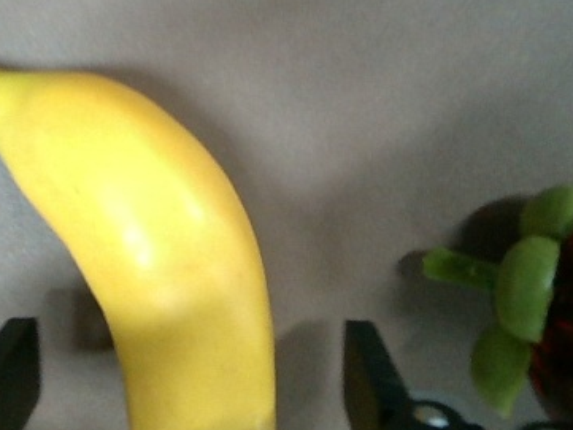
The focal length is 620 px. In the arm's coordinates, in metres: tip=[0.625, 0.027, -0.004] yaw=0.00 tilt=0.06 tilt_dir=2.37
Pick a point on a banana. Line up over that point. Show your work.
Banana: at (169, 251)
Spot straight below the gripper: (190, 363)
Gap right in the image ≈ 0.000 m
Gap up in the image ≈ 0.039 m
Image right, in the arm's axes = (cos(yaw), sin(yaw)) = (cos(0.00), sin(0.00)) = (1.000, 0.000)
Image up, in the arm's axes = (-sin(yaw), cos(yaw)) = (0.000, 1.000)
Move = gap right · image right + gap up · image up = 0.000 · (1.000, 0.000) + 0.039 · (0.000, 1.000) = (0.000, 0.039) m
New position = tip + move = (0.625, 0.027) + (0.000, 0.039) = (0.625, 0.066) m
Length of the move = √(0.000² + 0.039²) = 0.039 m
Lined up before the move (within 0.02 m)? 0.039 ≥ 0.02, so no
